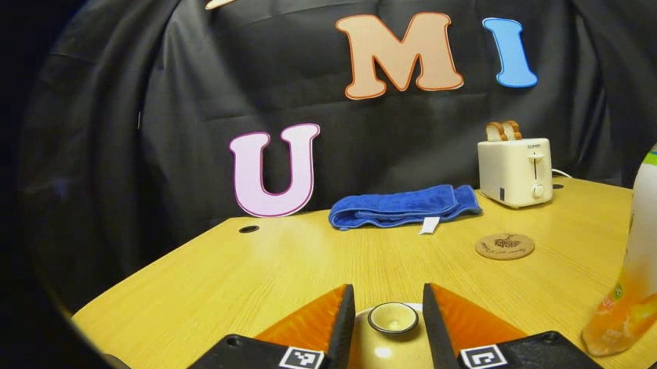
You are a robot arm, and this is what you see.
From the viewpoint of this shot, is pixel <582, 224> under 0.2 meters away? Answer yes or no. no
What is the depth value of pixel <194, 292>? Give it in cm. About 29.5 centimeters.
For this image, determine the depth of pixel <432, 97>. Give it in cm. About 64.2 centimeters from the camera.
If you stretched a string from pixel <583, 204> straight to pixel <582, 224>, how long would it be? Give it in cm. 13.7 centimeters or so.
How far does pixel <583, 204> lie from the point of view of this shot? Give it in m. Maybe 0.322 meters.
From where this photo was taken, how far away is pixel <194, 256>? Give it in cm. Its depth is about 45.1 centimeters.
